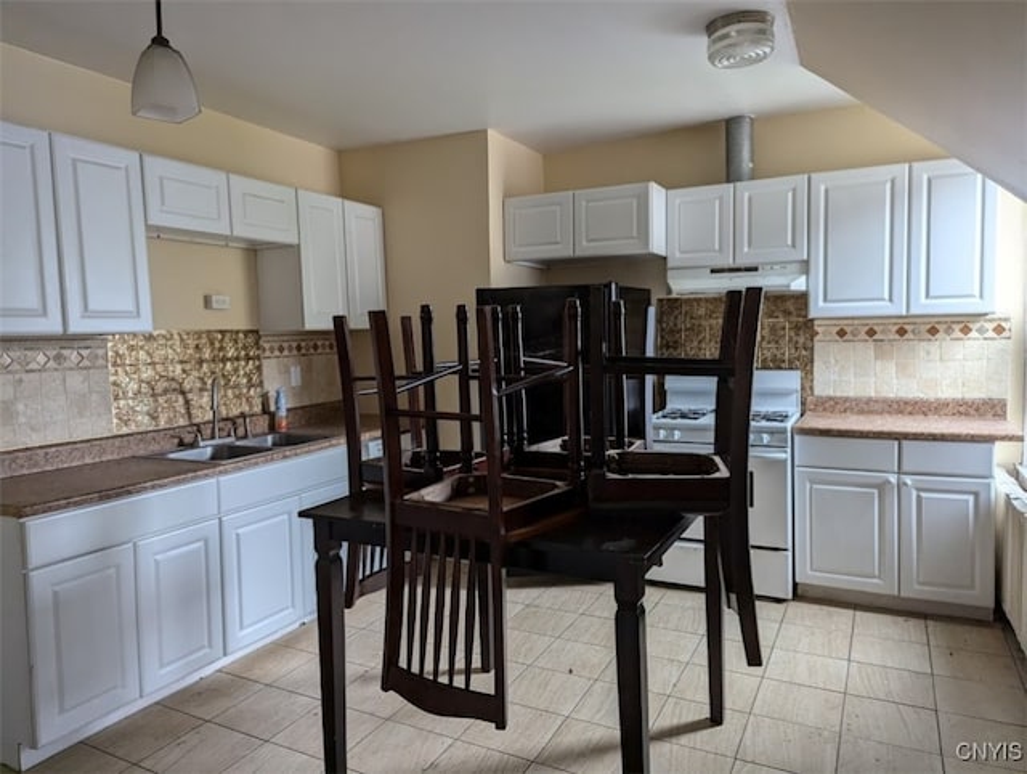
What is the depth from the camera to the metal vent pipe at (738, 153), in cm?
380.5
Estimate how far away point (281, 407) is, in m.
3.834
